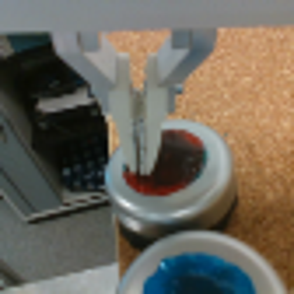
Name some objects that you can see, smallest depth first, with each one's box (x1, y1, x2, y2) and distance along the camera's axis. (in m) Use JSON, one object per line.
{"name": "blue plastic bag", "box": [144, 252, 256, 294], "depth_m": 0.138}
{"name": "white bowl", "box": [119, 231, 287, 294], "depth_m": 0.141}
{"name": "silver metal jar", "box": [105, 119, 238, 242], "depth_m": 0.167}
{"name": "black keyboard", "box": [63, 136, 108, 192], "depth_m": 1.805}

